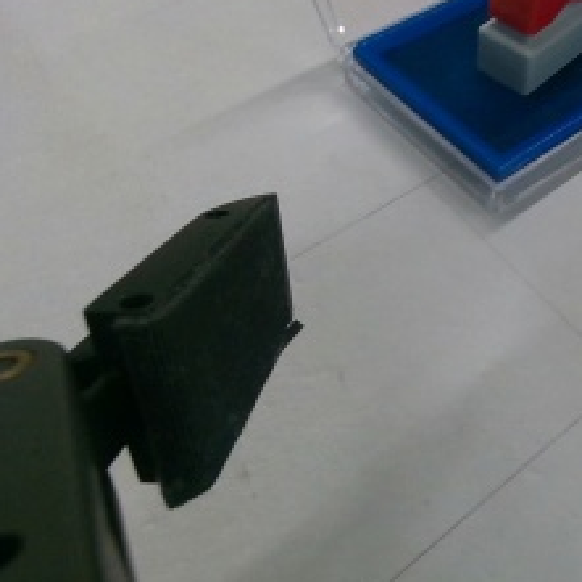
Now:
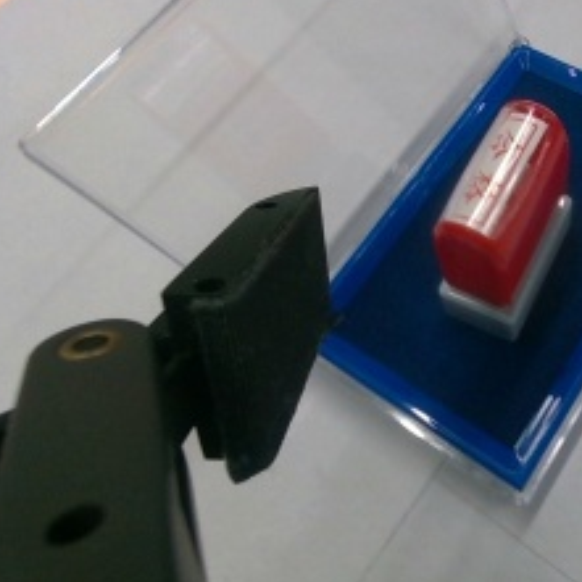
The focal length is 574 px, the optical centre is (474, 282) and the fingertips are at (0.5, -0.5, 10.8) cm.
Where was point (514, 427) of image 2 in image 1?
[507, 142]
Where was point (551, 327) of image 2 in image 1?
[558, 95]
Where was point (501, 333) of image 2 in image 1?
[517, 84]
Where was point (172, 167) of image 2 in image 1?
out of view
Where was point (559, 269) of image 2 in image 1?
[576, 64]
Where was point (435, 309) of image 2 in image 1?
[470, 66]
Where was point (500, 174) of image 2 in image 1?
out of view
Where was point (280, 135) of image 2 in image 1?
out of view
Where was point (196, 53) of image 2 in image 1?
out of view
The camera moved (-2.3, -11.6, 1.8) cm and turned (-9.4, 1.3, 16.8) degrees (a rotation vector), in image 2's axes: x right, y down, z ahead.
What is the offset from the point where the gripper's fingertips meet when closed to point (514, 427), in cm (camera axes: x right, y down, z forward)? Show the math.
Same point in image 1: (507, 142)
Lens distortion: small
Without the rotation = (507, 142) rotated by (9.4, -1.3, -16.8) degrees = (437, 37)
Parallax in y = 37 − 427 = -390 px
Pixels from centre = 37 − 282 = -245 px
Depth = (focal length × move down − pixels from centre × move ahead) ÷ parallax = (574 × (-11.6) − (-245) × 1.8) ÷ (-390) = (-6658.4 − (-441)) ÷ (-390) = -6217.4 ÷ (-390) = 15.9 cm
Right of the camera = (x − centre x) × depth ÷ focal length = (514 − 474) × 15.9 ÷ 574 = 1.1 cm
Down from the camera = (y − centre y) × depth ÷ focal length = (427 − 282) × 15.9 ÷ 574 = 4.0 cm
Offset = (right, down, depth) − fingertips = (1.1, 4.0, 15.9) − (0.5, -0.5, 10.8) = (0.6, 4.5, 5.1) cm
If I closed now, would that point be between the fingertips? no
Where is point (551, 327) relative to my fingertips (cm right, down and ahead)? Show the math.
Same point in image 1: (558, 95)
Lens distortion: small
Without the rotation = (558, 95) rotated by (9.4, -1.3, -16.8) degrees = (475, -30)
Parallax in y = -30 − 327 = -357 px
Pixels from centre = -30 − 282 = -312 px
Depth = (focal length × move down − pixels from centre × move ahead) ÷ parallax = (574 × (-11.6) − (-312) × 1.8) ÷ (-357) = (-6658.4 − (-561.6)) ÷ (-357) = -6096.8 ÷ (-357) = 17.1 cm
Right of the camera = (x − centre x) × depth ÷ focal length = (551 − 474) × 17.1 ÷ 574 = 2.3 cm
Down from the camera = (y − centre y) × depth ÷ focal length = (327 − 282) × 17.1 ÷ 574 = 1.3 cm
Offset = (right, down, depth) − fingertips = (2.3, 1.3, 17.1) − (0.5, -0.5, 10.8) = (1.8, 1.8, 6.3) cm
If I closed now, would that point be between the fingertips? no
